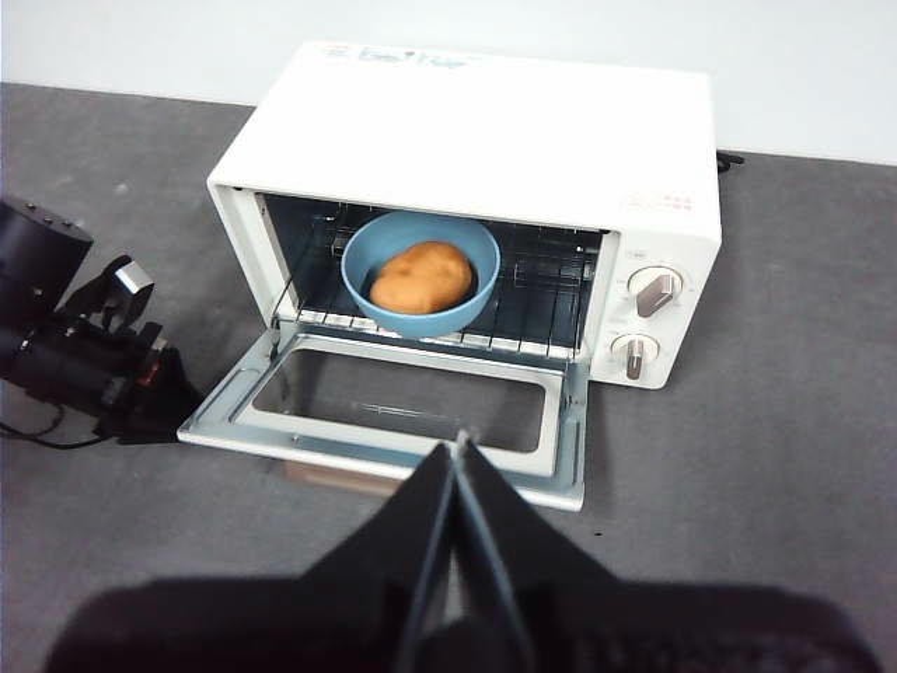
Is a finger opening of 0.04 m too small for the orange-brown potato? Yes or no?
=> Yes.
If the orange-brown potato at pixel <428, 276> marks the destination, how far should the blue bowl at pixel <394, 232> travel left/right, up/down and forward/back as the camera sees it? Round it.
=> Right 0.03 m / down 0.04 m / back 0.03 m.
